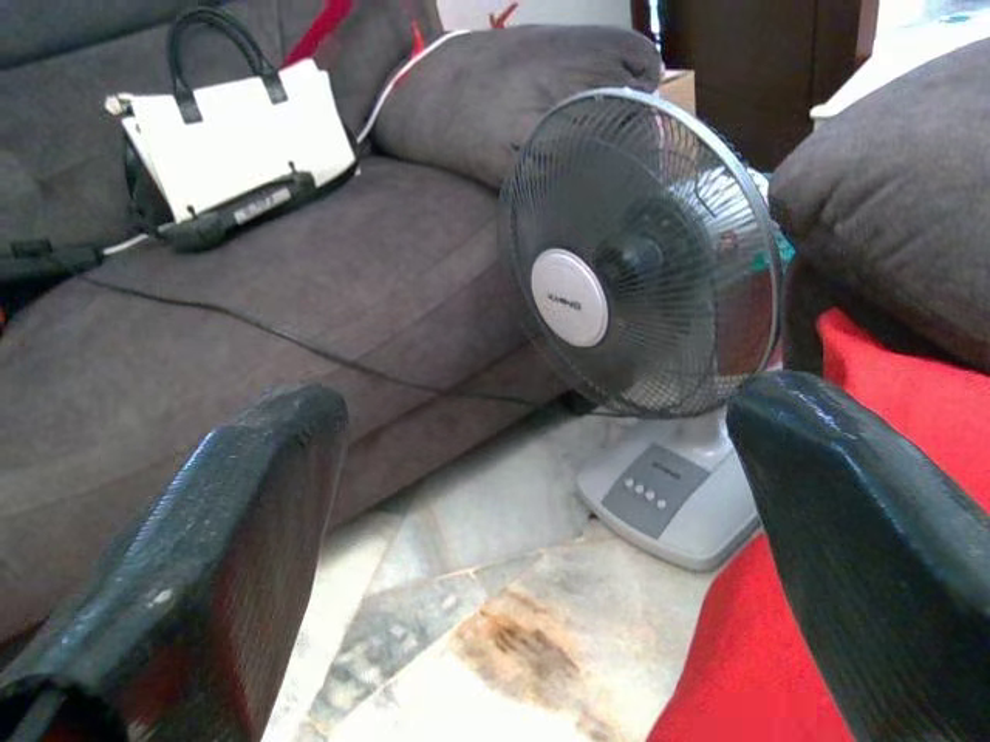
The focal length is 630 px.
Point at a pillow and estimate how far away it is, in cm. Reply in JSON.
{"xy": [469, 104], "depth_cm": 82.6}
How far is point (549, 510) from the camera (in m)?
0.906
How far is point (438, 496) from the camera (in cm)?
97.4
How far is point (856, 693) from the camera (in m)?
0.072
